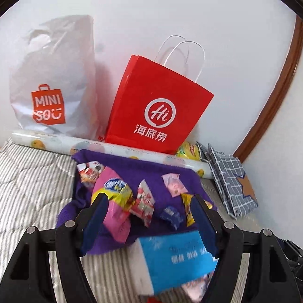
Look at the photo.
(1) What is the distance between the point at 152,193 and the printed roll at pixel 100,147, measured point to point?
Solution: I get 16.7 cm.
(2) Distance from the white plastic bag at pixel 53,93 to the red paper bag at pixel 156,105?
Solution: Approximately 25.2 cm.
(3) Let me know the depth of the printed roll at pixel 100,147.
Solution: It's roughly 32.7 cm from the lens.
